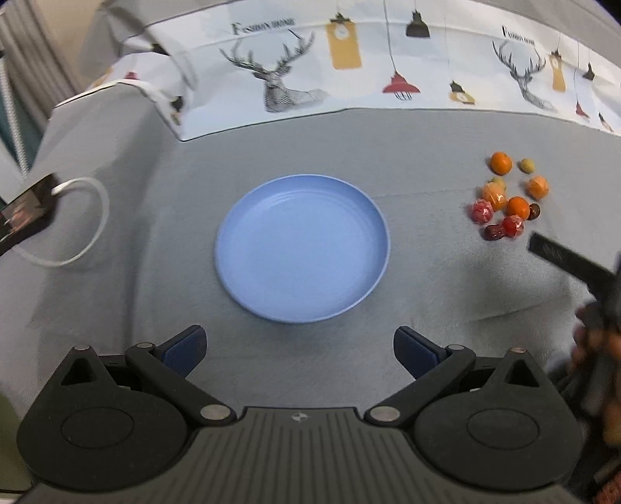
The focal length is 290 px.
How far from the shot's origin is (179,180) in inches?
16.79

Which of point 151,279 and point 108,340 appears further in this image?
point 151,279

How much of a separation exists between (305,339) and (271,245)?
0.119m

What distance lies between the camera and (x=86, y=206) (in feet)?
0.817

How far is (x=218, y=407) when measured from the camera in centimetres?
6.2

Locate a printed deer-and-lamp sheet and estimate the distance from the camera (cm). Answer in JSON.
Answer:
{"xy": [349, 66], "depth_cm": 48.0}

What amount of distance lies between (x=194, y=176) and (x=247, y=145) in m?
0.101

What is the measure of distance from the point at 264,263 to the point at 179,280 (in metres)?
0.111

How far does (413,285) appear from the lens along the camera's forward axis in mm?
300

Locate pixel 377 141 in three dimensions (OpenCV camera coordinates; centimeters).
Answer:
(11.8, -18.5, 42.0)

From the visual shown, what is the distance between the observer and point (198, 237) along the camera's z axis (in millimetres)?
365

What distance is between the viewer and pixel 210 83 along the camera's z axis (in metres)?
0.483

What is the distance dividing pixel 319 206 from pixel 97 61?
0.672 metres

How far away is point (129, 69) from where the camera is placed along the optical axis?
0.376m

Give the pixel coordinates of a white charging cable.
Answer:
[104,199]

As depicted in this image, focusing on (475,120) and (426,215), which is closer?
(426,215)

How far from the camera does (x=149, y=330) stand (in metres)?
0.306

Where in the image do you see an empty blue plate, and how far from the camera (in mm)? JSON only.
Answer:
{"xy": [303, 248], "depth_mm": 335}

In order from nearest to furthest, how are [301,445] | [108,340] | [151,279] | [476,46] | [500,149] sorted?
[301,445]
[108,340]
[151,279]
[500,149]
[476,46]

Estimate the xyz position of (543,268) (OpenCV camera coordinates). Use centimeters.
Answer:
(31.8, 1.3, 28.1)

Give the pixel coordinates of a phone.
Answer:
[23, 211]
